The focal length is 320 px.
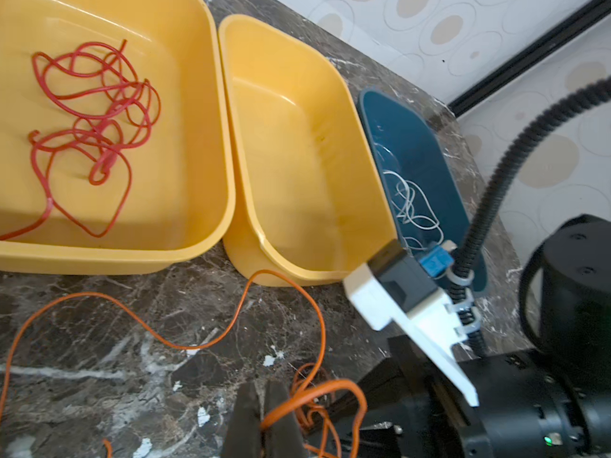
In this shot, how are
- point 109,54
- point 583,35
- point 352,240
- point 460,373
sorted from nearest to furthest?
point 460,373 < point 109,54 < point 352,240 < point 583,35

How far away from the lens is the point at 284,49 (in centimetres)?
33.6

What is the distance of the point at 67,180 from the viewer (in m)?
0.195

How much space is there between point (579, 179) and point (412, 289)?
69.8cm

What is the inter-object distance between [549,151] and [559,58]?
182mm

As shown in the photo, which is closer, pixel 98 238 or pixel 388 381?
pixel 98 238

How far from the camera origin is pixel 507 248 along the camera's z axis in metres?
0.667

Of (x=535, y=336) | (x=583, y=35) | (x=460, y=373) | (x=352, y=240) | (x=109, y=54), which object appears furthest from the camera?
(x=583, y=35)

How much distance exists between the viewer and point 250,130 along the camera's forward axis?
1.084ft

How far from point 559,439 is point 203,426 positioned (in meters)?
0.202

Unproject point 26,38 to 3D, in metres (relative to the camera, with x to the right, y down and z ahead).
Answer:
(-0.210, -0.134, 0.208)

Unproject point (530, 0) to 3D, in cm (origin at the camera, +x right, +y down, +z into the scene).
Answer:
(41.1, -39.9, 65.1)

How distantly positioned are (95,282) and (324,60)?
30.9 centimetres

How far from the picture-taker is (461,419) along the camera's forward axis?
185 millimetres

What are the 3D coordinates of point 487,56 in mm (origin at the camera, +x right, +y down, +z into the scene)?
(388, -352, 752)

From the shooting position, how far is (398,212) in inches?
17.90

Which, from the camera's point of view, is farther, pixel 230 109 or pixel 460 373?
pixel 230 109

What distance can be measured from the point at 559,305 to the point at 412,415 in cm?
9.5

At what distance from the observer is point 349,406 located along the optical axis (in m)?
0.224

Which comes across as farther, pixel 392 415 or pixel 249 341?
pixel 249 341

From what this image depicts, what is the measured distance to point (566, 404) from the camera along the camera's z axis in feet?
0.651

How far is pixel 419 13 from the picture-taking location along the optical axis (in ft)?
2.051

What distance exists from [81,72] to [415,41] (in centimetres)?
64.4
